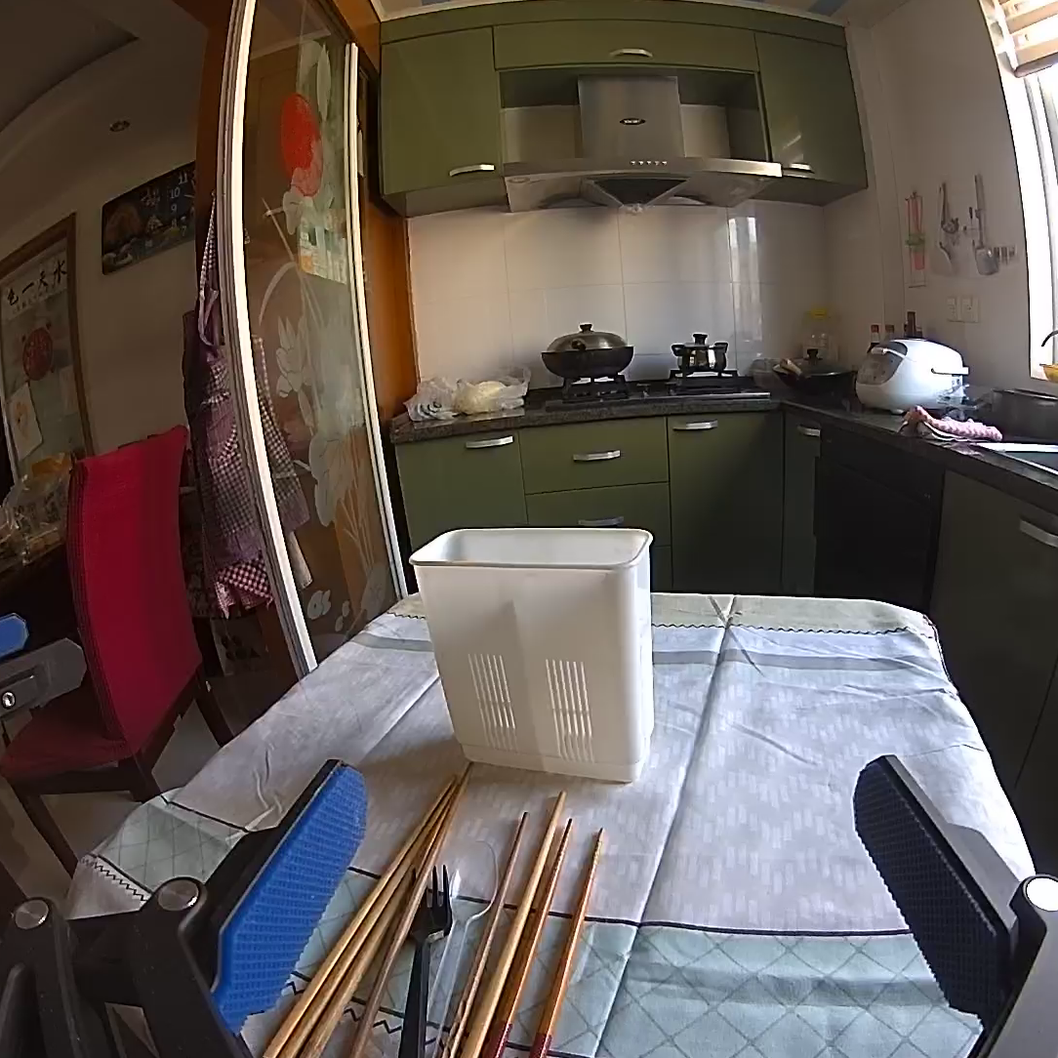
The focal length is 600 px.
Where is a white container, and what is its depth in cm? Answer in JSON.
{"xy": [540, 617], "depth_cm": 34.6}
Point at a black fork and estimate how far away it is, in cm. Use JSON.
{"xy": [431, 921], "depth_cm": 28.6}
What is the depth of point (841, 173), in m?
1.659
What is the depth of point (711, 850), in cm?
32.7
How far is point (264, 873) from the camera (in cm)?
7.4
